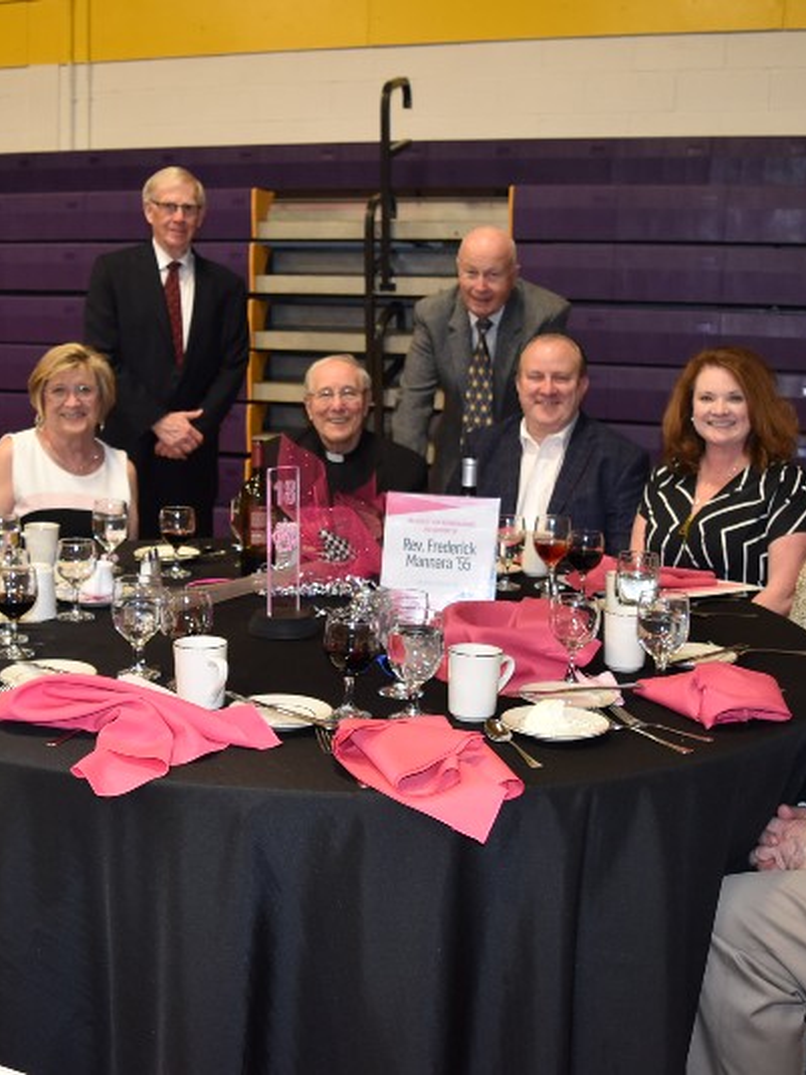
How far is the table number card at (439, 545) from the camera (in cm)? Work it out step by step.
Edge pixels: (381, 553), (497, 553)
Real size: about 21.9 cm
Size in the image = 497 - 381 = 116 px
Focal length: about 1230 px
Distance from the camera = focal length * real size / size in the image = 1230 * 21.9 / 116 = 232.2 cm
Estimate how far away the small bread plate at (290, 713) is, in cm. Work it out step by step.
Edge pixels: (257, 710), (334, 711)
Real size: about 11.4 cm
Size in the image = sqrt((334 - 257)^2 + (711 - 710)^2) = 77 px
Distance from the camera = focal length * real size / size in the image = 1230 * 11.4 / 77 = 182.1 cm
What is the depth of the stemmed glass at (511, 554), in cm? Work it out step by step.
Edge pixels: (511, 516), (510, 594)
Real size: about 19.9 cm
Size in the image = sqrt((511 - 510)^2 + (594 - 516)^2) = 78 px
Distance from the camera = focal length * real size / size in the image = 1230 * 19.9 / 78 = 313.8 cm
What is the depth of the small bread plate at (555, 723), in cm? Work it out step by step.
Edge pixels: (499, 720), (610, 721)
Real size: about 16.0 cm
Size in the image = sqrt((610 - 499)^2 + (721 - 720)^2) = 111 px
Distance from the camera = focal length * real size / size in the image = 1230 * 16.0 / 111 = 177.3 cm
